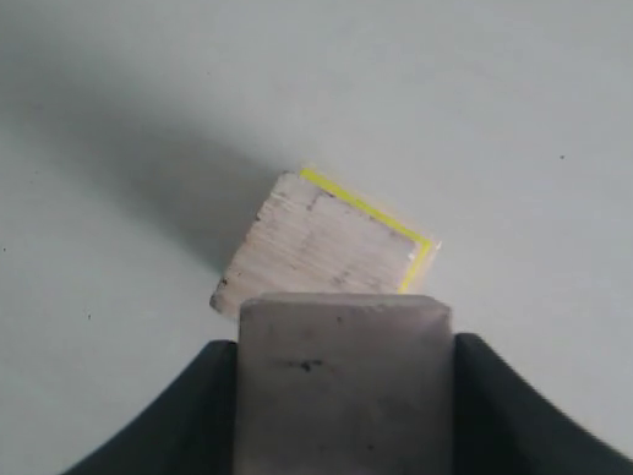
The point at (268, 94) is farther from the camera than the point at (187, 398) by 300 mm.
The distance from the camera to the point at (350, 85) is 390 mm.
Measured in 3D, the distance from the point at (343, 91) to the point at (187, 398) is 322 mm.
